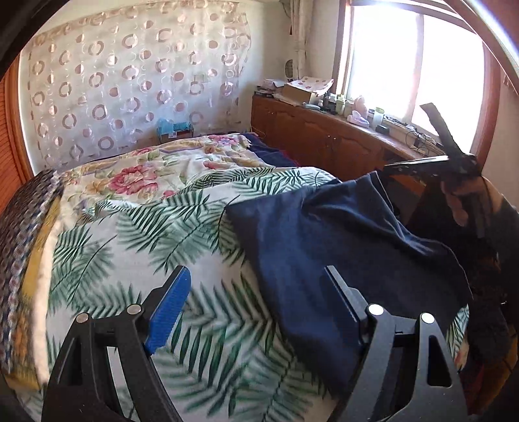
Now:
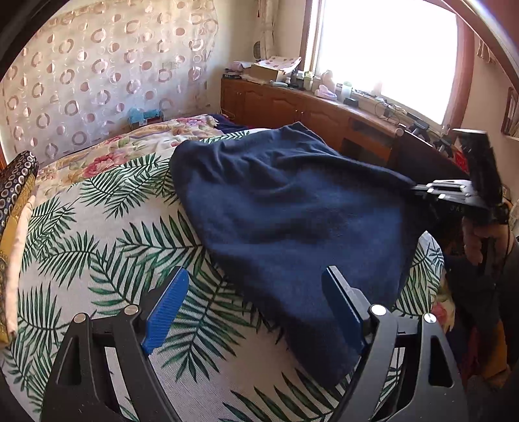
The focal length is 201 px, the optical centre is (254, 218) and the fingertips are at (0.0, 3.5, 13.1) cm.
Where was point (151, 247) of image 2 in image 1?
[216, 318]
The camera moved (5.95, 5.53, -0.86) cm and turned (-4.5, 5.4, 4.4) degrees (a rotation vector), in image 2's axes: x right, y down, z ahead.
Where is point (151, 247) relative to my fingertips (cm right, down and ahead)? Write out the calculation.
Match in image 1: (216, 318)
Lens distortion: too large to triangulate
Depth ≈ 18.7 cm
Right of the camera ≈ -10.6 cm
Down from the camera ≈ 2.9 cm
From the fingertips = (right, down, depth) − fingertips = (-10.6, 2.9, 18.7) − (0.0, 3.5, 13.1) = (-10.6, -0.6, 5.6) cm
Would the fingertips close on that exact spot? no
